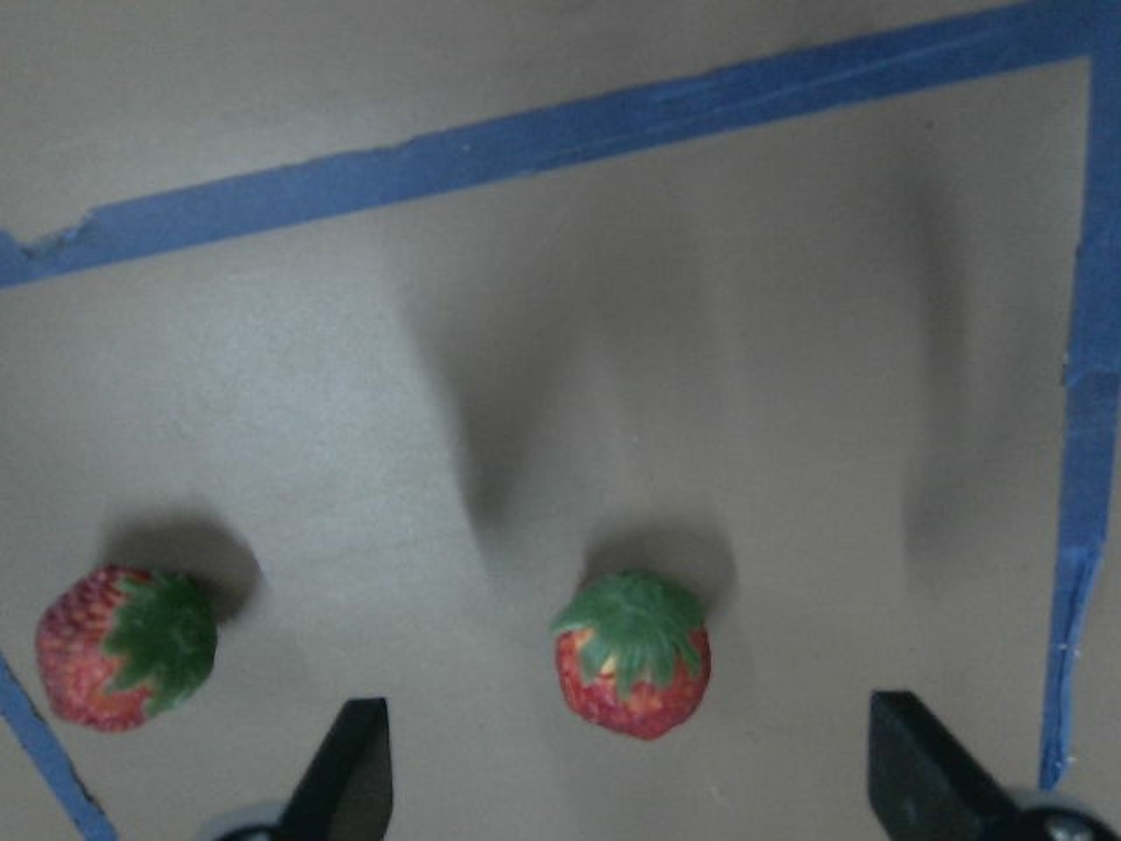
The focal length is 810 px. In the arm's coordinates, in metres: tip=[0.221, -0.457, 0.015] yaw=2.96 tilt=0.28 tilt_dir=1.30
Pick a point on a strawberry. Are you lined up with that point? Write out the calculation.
Strawberry: at (126, 640)
Going straight down, the gripper lands at: (625, 716)
Offset right in the picture ≈ -0.094 m
Offset up in the picture ≈ 0.021 m
Picture right, in the arm's axes = (cos(yaw), sin(yaw)) = (cos(2.96), sin(2.96)) = (-0.984, 0.181)
Picture up, in the arm's axes = (-sin(yaw), cos(yaw)) = (-0.181, -0.984)
Move = offset right × picture right + offset up × picture up = -0.094 × (-0.984, 0.181) + 0.021 × (-0.181, -0.984) = (0.089, -0.038) m
New position = tip + move = (0.221, -0.457) + (0.089, -0.038) = (0.310, -0.495) m
Distance to move = √(0.089² + (-0.038)²) = 0.097 m
Lined up (within 0.02 m)? 0.097 ≥ 0.02, so no
